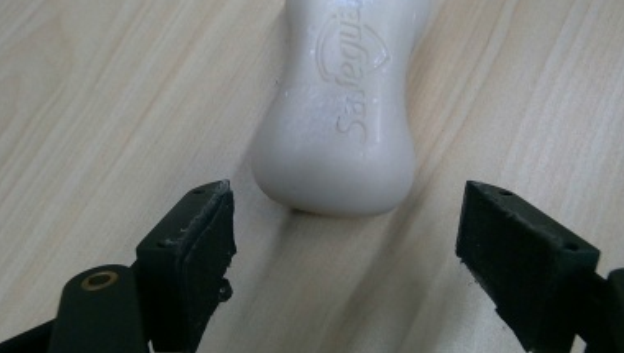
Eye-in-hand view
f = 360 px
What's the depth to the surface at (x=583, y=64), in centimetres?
Its depth is about 13.6 cm.
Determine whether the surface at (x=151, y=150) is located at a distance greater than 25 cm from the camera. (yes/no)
no
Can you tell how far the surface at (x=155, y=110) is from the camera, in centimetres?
Looks like 14.5 cm.
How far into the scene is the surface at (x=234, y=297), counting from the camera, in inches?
Depth: 5.0 in.
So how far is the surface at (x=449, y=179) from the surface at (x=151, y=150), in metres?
Estimated: 0.115 m.
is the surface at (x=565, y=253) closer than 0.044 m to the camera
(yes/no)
no
